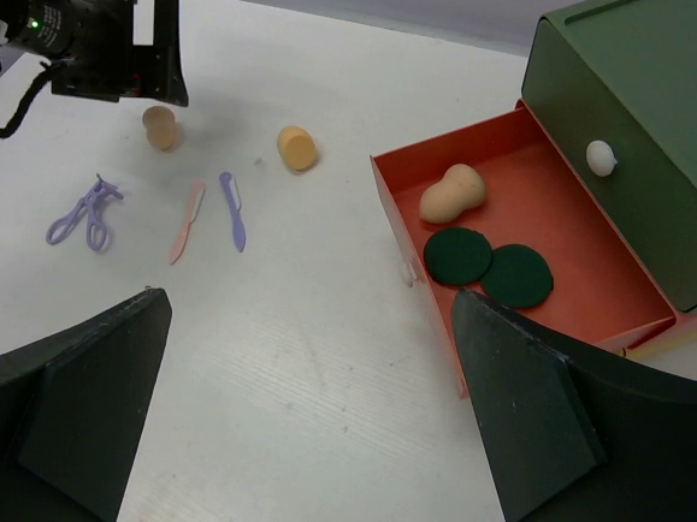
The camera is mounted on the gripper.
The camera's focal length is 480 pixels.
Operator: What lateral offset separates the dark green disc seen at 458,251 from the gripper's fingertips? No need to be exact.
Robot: Right 118 millimeters.
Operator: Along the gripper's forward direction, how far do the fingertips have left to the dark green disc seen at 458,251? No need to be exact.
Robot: 152 millimeters.
